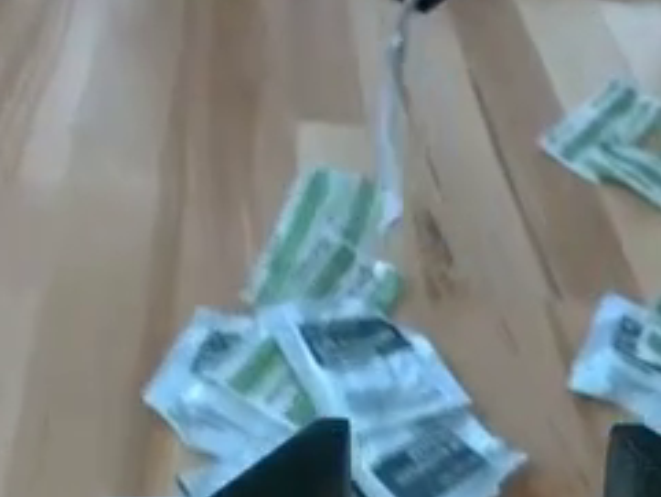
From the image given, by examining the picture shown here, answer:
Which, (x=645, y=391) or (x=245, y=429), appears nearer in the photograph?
(x=245, y=429)

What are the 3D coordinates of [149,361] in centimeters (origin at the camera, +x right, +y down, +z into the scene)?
(-5.6, 3.6, 28.3)

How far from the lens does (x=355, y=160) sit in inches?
14.86

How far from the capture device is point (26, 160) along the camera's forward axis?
0.347 m

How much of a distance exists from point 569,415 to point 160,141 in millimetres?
194

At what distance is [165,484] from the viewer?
25.1 centimetres

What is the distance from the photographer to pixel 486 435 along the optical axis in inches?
10.80

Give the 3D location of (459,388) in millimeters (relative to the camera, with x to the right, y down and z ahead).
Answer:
(42, 46, 286)

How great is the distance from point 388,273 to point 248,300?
53 mm

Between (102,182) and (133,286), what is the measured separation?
5.6cm

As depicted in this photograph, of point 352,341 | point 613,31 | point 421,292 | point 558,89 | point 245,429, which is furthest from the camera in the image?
point 613,31

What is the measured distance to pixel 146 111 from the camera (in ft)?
1.254

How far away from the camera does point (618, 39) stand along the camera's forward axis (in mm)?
499

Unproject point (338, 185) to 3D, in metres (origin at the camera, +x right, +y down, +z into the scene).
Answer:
(0.004, -0.025, 0.360)

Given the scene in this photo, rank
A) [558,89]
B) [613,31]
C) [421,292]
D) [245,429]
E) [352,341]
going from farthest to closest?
[613,31]
[558,89]
[421,292]
[352,341]
[245,429]

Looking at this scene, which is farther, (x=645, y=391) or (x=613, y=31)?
(x=613, y=31)

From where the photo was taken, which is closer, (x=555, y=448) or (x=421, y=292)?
(x=555, y=448)

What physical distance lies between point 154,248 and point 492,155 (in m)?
0.159

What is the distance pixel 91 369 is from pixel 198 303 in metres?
0.043

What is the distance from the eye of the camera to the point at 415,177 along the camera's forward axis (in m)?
0.376

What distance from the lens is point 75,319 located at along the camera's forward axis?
11.49 inches

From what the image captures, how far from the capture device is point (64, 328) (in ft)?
0.948

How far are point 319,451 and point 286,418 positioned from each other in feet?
0.575
